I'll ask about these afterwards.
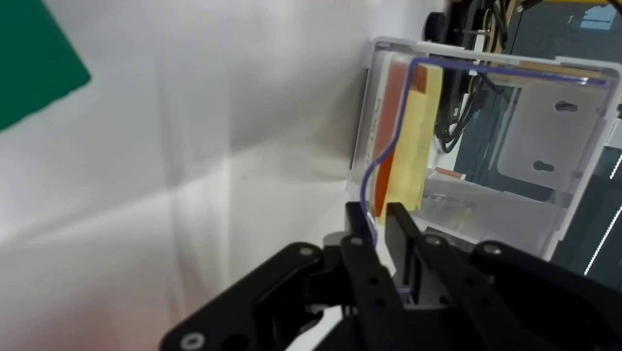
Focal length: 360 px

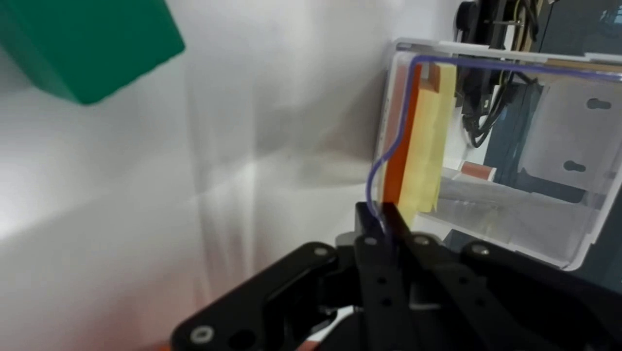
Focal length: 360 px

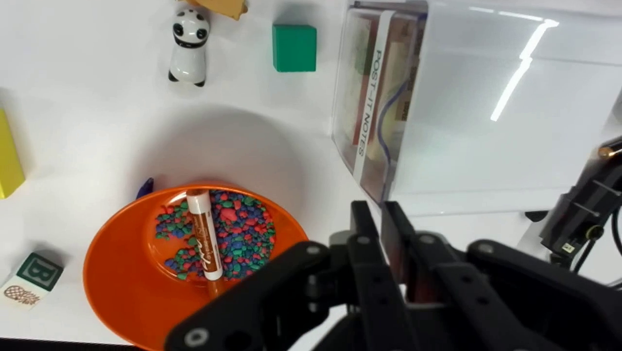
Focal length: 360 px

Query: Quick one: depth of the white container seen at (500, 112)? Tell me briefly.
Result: The camera is 19.3 cm from the white container seen at (500, 112).
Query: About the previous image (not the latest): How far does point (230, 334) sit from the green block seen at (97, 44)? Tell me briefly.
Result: Straight line: 7.1 cm.
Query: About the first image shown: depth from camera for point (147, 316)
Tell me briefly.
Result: Somewhere near 15.5 cm.
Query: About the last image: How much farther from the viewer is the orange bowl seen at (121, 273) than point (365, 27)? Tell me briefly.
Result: Around 8.1 cm, I think.
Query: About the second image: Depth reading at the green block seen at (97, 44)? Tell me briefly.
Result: 7.7 cm.
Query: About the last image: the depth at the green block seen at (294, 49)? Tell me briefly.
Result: Somewhere near 26.1 cm.
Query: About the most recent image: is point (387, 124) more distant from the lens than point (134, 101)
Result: No
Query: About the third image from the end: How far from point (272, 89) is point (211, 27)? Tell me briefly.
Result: That's roughly 4.6 cm.
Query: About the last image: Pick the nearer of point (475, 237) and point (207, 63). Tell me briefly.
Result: Point (207, 63) is nearer.
